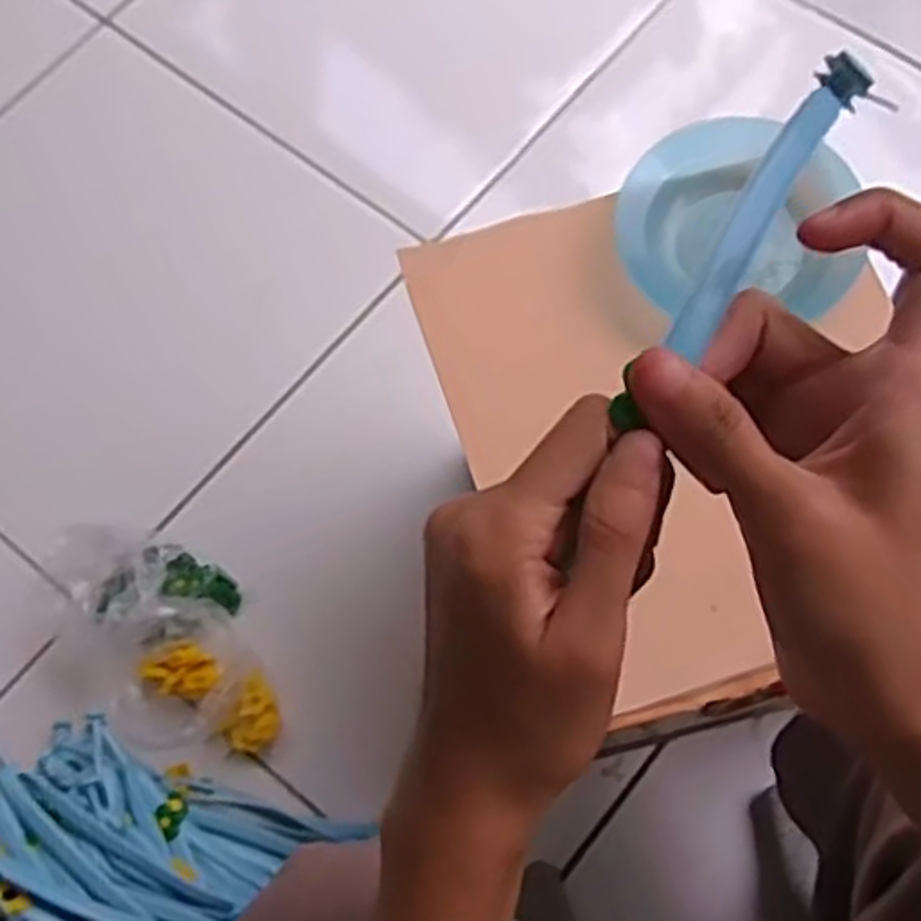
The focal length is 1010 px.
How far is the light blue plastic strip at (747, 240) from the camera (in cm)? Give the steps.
Edges: (860, 62), (620, 432)
True size ≈ 11.5 cm
Size in pixels = √((860 - 620)² + (432 - 62)²) = 441 px
Depth = focal length × true size / size in pixels = 1010 × 11.5 / 441 = 26.3 cm
